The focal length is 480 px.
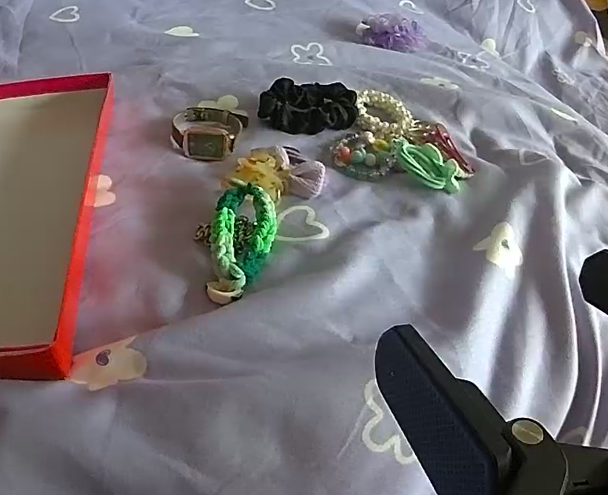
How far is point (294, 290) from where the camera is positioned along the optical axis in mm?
251

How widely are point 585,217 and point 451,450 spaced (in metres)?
0.352

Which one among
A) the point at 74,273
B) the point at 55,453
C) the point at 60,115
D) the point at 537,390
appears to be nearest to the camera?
the point at 55,453

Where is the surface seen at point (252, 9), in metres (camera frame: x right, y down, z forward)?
(-0.053, -0.293, 0.548)

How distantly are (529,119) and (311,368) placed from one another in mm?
381

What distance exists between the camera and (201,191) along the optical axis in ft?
1.054

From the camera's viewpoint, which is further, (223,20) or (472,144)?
(223,20)

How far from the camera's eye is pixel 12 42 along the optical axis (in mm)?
428

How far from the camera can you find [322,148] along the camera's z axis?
38.1cm

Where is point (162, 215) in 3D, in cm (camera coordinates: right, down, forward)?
(-9.0, -2.0, 29.7)

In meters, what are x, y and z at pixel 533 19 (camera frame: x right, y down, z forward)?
(0.424, -0.363, 0.707)

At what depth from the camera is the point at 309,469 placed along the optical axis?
0.179m

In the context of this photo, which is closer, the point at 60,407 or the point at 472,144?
the point at 60,407

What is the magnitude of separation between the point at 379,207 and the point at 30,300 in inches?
9.10

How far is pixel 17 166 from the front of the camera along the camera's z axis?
31.3 centimetres

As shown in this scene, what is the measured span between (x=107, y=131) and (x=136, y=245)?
0.449 feet

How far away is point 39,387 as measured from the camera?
0.175 m

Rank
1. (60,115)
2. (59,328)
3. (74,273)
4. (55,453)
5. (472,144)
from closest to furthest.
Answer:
(55,453) → (59,328) → (74,273) → (60,115) → (472,144)

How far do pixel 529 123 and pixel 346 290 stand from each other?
1.063 feet

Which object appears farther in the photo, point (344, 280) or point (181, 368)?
point (344, 280)

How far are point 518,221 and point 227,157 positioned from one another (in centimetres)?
21.9

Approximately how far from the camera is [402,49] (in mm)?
532

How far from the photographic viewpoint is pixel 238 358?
0.217 m
